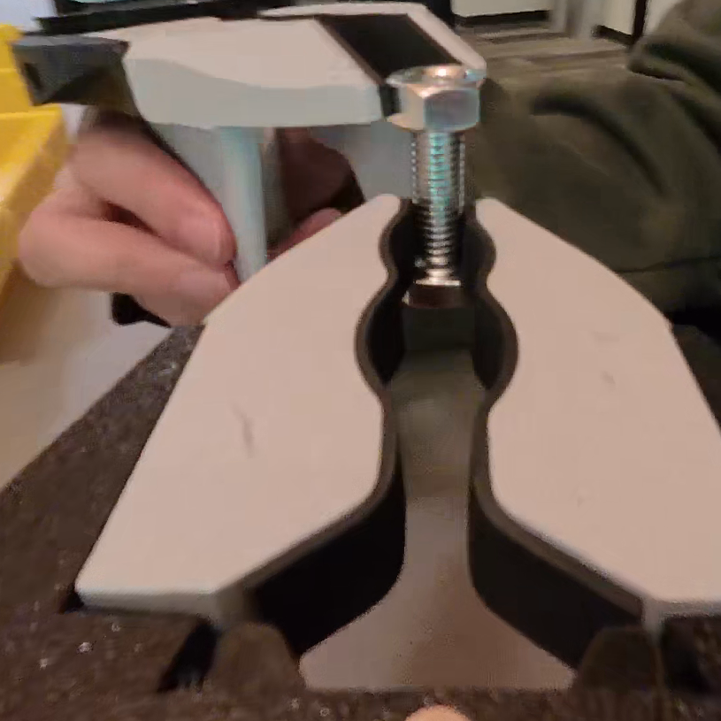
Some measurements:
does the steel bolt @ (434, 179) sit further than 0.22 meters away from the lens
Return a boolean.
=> False
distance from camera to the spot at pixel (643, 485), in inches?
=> Approx. 2.8 inches.
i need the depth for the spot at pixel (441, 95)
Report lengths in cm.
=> Approx. 10.9 centimeters.
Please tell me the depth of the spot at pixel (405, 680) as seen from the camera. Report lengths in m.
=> Approx. 0.201 meters.
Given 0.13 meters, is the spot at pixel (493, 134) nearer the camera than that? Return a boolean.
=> False
